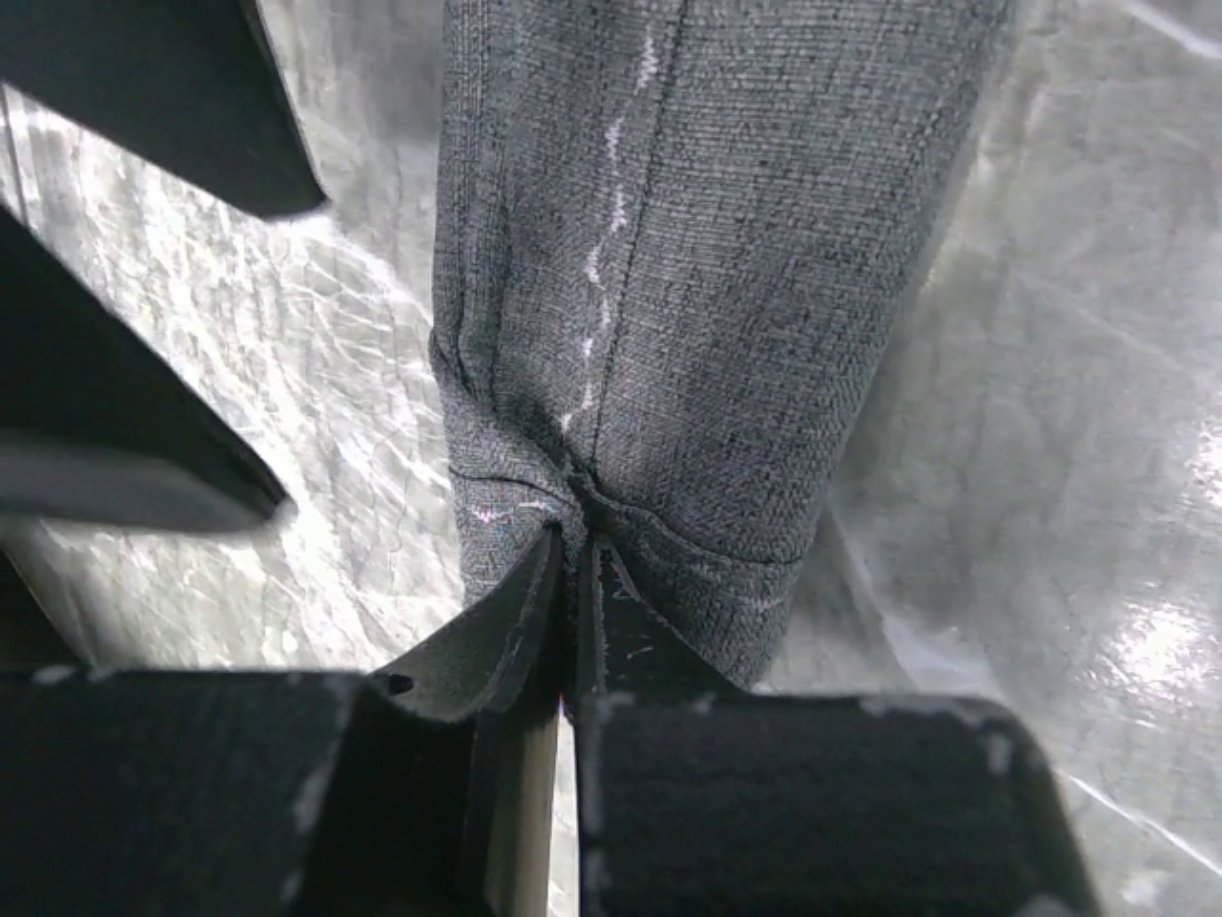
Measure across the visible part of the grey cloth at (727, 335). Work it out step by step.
True size: about 8.8 cm
Endpoints: (437, 324), (885, 342)
Size in pixels = sqrt((885 - 437)^2 + (342 - 324)^2) = 448 px
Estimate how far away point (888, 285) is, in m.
0.12
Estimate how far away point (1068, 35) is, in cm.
10.3
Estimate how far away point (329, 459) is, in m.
0.20
